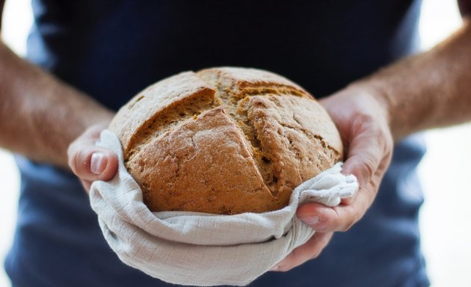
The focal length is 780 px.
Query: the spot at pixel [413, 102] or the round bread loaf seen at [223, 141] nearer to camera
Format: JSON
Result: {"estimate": "round bread loaf seen at [223, 141]"}
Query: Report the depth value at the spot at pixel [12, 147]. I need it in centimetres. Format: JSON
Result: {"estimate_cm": 93.2}
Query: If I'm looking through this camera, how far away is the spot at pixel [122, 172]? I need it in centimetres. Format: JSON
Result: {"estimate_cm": 70.1}
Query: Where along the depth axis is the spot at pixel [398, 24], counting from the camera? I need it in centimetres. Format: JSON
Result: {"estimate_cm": 94.0}
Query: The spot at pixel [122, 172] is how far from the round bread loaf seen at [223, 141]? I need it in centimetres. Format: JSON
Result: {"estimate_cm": 9.7}
